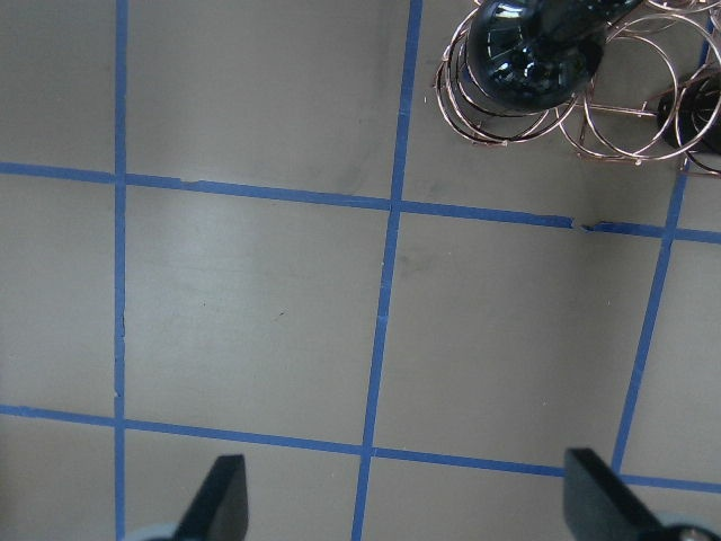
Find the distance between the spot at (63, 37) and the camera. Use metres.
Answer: 0.439
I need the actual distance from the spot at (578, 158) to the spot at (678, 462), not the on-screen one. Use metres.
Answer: 0.309
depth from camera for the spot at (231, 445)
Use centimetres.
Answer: 51.3
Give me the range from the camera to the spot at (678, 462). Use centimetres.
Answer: 49.6
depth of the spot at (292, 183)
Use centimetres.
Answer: 45.6
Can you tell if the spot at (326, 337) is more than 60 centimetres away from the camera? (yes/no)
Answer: No.
